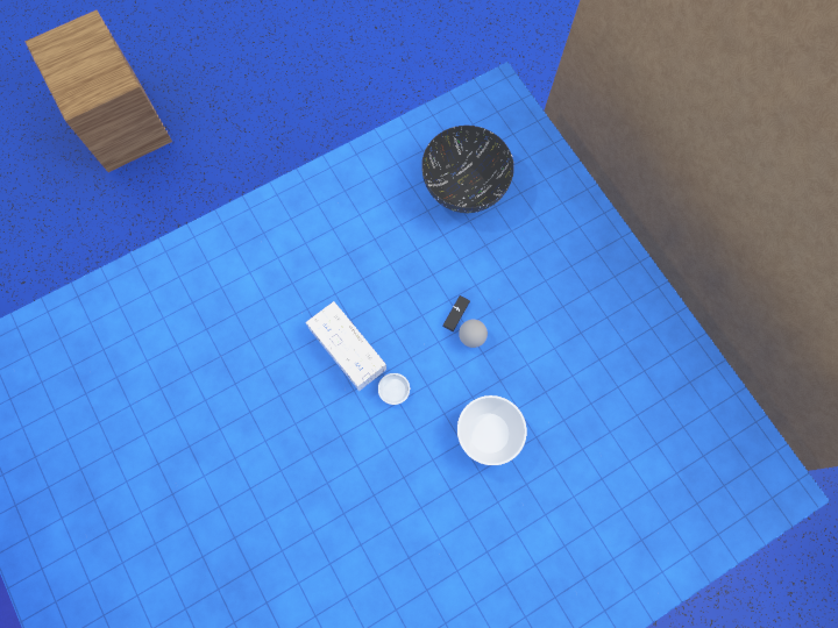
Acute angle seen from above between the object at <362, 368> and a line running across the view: 51 degrees
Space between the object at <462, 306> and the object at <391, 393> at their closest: 11.1 cm
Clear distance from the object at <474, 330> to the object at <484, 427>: 8.8 cm
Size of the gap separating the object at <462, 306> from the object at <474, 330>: 1.1 cm
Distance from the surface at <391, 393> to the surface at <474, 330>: 17.1 cm
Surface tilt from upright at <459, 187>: 90 degrees
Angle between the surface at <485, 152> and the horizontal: 58 degrees
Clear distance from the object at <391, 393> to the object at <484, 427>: 9.4 cm
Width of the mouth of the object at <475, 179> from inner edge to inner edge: 15.6 cm
